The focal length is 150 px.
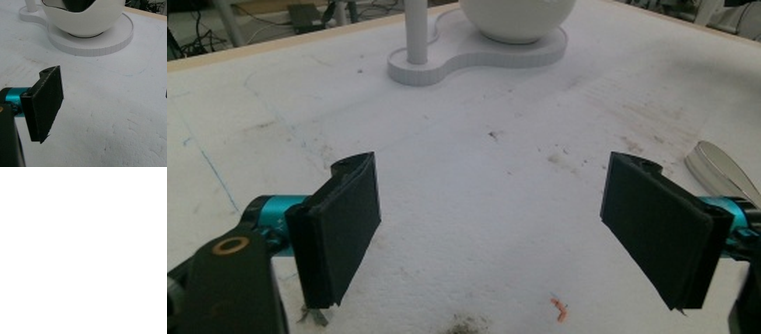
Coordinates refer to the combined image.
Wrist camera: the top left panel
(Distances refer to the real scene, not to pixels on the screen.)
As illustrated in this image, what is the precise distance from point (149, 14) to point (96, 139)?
1.182 ft

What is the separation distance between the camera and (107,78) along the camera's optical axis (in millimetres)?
213

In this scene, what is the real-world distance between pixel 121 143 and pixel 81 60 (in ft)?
0.459

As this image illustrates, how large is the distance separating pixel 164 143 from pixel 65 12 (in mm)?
201

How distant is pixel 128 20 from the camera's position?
0.967ft

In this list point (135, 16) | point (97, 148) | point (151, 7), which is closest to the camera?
point (97, 148)

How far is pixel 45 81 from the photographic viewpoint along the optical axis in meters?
0.091

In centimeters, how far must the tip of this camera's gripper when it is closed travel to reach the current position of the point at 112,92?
8.8

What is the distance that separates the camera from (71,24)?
0.224 meters

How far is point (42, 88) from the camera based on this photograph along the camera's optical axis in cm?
8.6

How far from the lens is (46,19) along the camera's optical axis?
0.315m

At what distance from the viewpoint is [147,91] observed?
0.193m

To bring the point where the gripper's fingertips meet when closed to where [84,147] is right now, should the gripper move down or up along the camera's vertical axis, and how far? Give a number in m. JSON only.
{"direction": "down", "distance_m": 0.059}

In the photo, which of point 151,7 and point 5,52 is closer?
point 5,52

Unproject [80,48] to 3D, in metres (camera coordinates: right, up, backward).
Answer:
(-0.004, 0.056, -0.244)

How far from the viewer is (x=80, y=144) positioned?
0.514 feet

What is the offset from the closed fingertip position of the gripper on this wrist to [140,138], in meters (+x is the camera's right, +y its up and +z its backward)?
(0.037, -0.052, -0.043)

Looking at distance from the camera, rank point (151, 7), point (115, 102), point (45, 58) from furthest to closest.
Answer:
point (151, 7) > point (45, 58) > point (115, 102)

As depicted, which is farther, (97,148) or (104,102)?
(104,102)

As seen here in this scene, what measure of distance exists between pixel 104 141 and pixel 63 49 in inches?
6.49

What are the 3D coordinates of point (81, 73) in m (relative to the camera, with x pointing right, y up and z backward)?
(-0.003, 0.015, -0.224)

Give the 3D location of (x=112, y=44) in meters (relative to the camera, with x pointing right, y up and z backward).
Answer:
(0.048, 0.064, -0.245)

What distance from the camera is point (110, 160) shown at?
0.470 feet

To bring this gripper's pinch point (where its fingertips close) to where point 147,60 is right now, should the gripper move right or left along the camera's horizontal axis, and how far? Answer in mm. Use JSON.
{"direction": "right", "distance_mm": 79}

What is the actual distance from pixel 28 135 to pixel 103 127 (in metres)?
0.081

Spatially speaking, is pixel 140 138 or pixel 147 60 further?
pixel 147 60

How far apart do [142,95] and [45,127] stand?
141 mm
